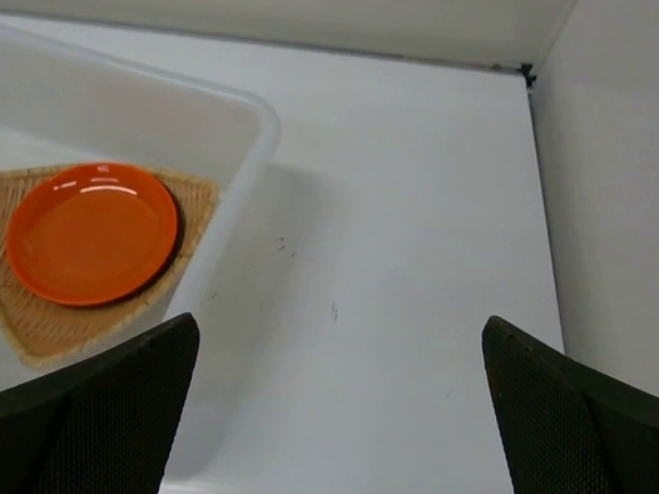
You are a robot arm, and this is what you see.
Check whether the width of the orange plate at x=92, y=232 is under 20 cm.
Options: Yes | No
Yes

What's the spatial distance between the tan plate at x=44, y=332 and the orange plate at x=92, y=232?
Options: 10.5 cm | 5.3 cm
10.5 cm

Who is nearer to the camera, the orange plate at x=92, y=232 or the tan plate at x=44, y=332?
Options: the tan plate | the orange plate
the tan plate

